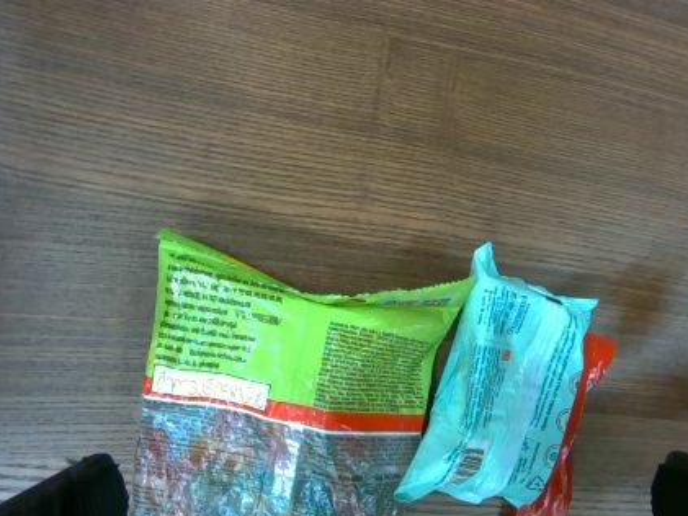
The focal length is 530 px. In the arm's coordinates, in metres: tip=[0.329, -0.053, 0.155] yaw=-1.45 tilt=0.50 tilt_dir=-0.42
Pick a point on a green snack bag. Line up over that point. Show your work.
Green snack bag: at (286, 382)
Going straight down, the gripper lands at: (304, 361)
Offset right in the picture: about -0.007 m
Offset up in the picture: about -0.009 m
Picture right, in the arm's axes = (cos(yaw), sin(yaw)) = (cos(-1.45), sin(-1.45)) = (0.121, -0.993)
Picture up, in the arm's axes = (-sin(yaw), cos(yaw)) = (0.993, 0.121)
Move = offset right * picture right + offset up * picture up = -0.007 * (0.121, -0.993) + (-0.009) * (0.993, 0.121) = (-0.010, 0.006) m
Target = tip + move = (0.329, -0.053) + (-0.010, 0.006) = (0.319, -0.047) m
Length of the move = sqrt((-0.010)^2 + 0.006^2) = 0.012 m
Already lined up (within 0.02 m)? 0.012 < 0.02, so yes
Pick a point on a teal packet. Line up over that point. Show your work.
Teal packet: at (486, 456)
Going straight down, the gripper lands at: (304, 361)
Offset right in the picture: about 0.084 m
Offset up in the picture: about -0.046 m
Picture right, in the arm's axes = (cos(yaw), sin(yaw)) = (cos(-1.45), sin(-1.45)) = (0.121, -0.993)
Picture up, in the arm's axes = (-sin(yaw), cos(yaw)) = (0.993, 0.121)
Move = offset right * picture right + offset up * picture up = 0.084 * (0.121, -0.993) + (-0.046) * (0.993, 0.121) = (-0.036, -0.089) m
Target = tip + move = (0.329, -0.053) + (-0.036, -0.089) = (0.293, -0.142) m
Length of the move = sqrt((-0.036)^2 + (-0.089)^2) = 0.096 m
Already lined up (within 0.02 m)? 0.096 >= 0.02, so no
